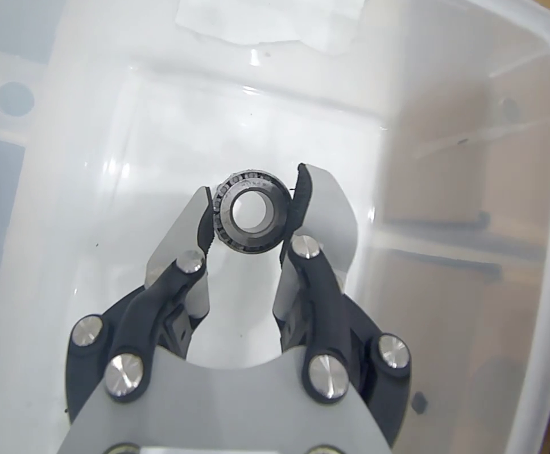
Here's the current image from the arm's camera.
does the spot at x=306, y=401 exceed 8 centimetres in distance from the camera No.
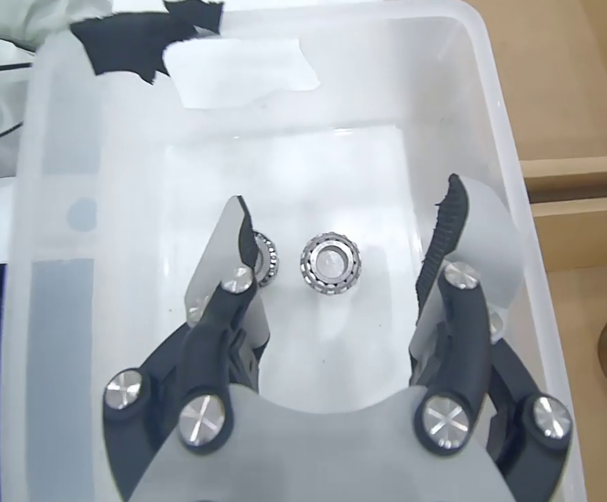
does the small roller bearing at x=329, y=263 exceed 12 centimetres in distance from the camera Yes.
